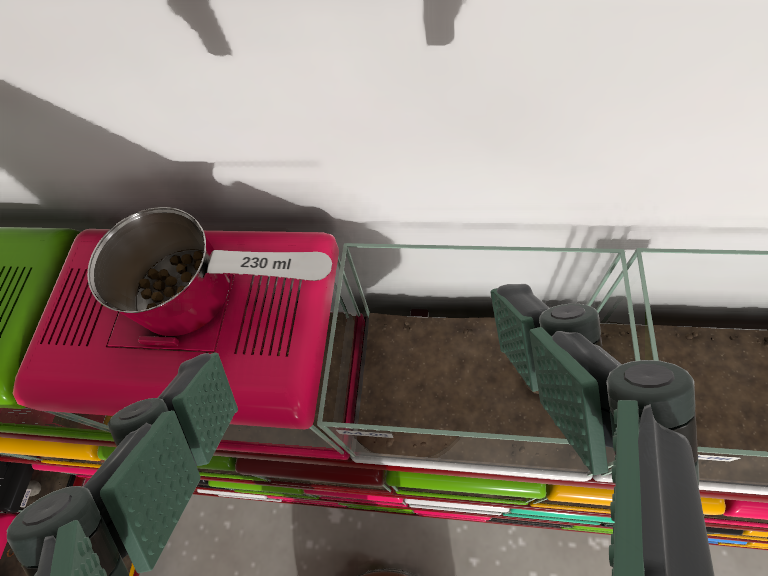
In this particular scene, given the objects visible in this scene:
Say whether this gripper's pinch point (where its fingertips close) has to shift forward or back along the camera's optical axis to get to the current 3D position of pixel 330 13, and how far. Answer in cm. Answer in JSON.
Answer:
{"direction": "forward", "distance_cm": 7.8}

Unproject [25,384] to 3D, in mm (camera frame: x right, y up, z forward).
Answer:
(-256, -69, 354)

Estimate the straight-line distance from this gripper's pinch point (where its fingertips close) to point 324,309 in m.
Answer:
0.207

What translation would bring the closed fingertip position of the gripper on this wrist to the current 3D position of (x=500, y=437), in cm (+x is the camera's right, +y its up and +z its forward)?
(8.4, -7.0, 15.4)

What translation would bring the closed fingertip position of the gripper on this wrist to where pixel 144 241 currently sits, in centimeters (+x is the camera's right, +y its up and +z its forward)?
(-16.8, 6.1, 19.5)

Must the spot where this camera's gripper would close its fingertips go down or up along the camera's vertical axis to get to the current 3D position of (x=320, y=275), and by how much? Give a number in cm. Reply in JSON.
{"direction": "up", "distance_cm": 3.5}

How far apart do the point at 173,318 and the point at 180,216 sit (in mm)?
72

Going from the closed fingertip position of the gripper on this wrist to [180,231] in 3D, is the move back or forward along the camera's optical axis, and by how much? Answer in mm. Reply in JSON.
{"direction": "forward", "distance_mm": 196}

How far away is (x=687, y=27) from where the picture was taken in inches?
9.28

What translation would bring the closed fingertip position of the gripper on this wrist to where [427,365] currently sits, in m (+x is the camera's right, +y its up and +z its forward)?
(0.051, -0.050, 0.321)

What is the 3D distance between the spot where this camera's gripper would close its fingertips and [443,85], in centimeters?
18.4

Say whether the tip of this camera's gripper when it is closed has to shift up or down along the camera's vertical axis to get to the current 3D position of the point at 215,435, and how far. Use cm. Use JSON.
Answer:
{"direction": "down", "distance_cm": 2.1}

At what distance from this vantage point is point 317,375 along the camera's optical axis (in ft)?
1.172

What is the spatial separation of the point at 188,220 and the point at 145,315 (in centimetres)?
7.2

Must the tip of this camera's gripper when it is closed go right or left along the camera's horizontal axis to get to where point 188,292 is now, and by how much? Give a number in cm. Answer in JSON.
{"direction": "left", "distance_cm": 11.8}

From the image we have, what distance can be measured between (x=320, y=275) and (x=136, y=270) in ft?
0.521

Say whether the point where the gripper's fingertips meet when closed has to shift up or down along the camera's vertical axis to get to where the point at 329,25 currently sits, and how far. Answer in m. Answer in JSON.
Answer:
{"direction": "up", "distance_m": 0.161}

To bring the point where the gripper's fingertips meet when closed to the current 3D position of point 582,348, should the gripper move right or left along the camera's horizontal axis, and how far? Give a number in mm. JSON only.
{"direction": "right", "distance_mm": 57}

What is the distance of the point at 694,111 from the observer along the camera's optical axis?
0.279 meters

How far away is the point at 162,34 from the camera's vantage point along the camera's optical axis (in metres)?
0.266
